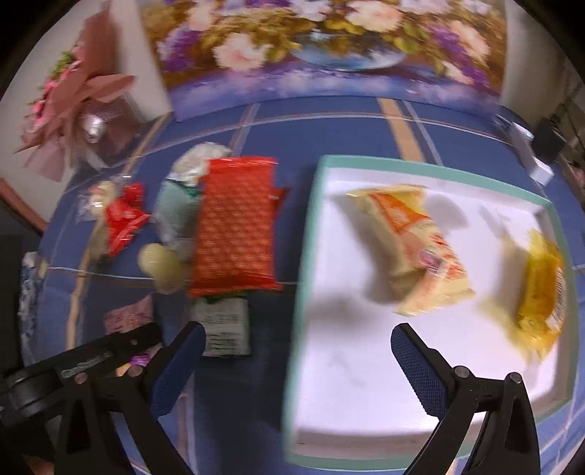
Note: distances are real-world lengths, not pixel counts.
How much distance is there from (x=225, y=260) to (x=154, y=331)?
0.088 meters

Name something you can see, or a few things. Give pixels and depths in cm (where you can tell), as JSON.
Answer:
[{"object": "white tray", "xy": [311, 255], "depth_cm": 15.2}, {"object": "tablecloth", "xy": [347, 135], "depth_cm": 23.4}, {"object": "painting", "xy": [322, 48]}]

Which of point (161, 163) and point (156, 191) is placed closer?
point (156, 191)

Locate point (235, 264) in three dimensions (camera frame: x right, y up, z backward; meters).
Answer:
(-0.040, -0.005, -0.146)

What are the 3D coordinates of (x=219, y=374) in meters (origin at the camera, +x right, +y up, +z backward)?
(-0.059, -0.091, -0.149)

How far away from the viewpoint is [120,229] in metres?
0.190

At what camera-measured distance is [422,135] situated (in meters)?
0.222

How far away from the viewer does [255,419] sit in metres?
0.131

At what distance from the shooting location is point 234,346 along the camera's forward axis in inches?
5.41

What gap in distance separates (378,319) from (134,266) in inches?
9.82

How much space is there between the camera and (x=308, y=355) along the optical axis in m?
0.146

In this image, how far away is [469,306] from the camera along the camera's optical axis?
0.138 meters

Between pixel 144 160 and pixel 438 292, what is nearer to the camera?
pixel 438 292

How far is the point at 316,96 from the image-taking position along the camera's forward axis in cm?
28.4

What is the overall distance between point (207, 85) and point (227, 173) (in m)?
0.252

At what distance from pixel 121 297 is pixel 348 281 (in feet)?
0.772

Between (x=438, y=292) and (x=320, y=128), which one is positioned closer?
(x=438, y=292)

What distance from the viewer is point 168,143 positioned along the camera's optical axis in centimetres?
30.0
